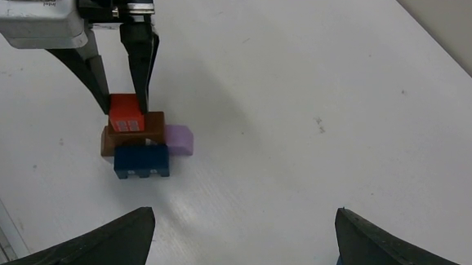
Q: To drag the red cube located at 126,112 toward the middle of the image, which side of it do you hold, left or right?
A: right
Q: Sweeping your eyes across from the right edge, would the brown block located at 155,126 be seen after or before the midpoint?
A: after
